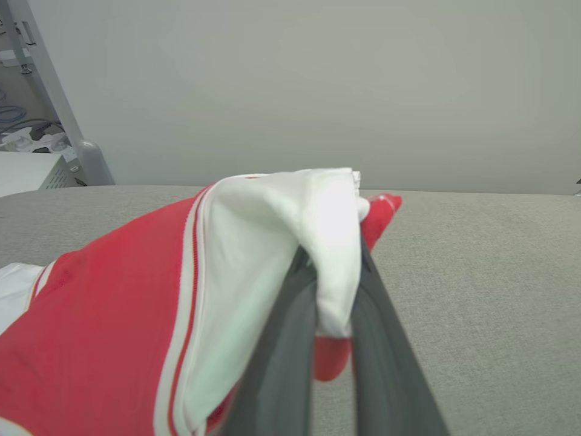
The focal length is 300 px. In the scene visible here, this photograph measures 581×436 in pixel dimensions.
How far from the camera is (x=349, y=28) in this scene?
0.428 m

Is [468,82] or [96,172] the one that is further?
[96,172]

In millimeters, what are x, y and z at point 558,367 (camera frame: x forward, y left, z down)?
(266, -267, 151)

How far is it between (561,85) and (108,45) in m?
0.785

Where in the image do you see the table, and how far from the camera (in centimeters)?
(527, 315), 30.1 centimeters

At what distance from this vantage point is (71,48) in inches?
18.11

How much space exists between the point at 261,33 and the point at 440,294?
43.7 centimetres

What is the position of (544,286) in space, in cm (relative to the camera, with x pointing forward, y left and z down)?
(33.1, -31.3, 8.5)

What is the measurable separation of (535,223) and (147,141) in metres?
0.697

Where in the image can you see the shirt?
(103, 315)

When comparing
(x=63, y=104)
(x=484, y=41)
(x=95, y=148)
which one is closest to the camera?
(x=484, y=41)

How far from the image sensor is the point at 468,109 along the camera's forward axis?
0.530m

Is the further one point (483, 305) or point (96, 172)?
point (96, 172)

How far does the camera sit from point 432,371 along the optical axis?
254 millimetres

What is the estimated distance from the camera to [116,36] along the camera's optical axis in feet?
1.466

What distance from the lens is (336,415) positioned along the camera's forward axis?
0.751 feet

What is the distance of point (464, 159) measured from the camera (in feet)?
2.045

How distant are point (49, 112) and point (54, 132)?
0.690 ft

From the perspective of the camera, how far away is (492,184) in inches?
26.91
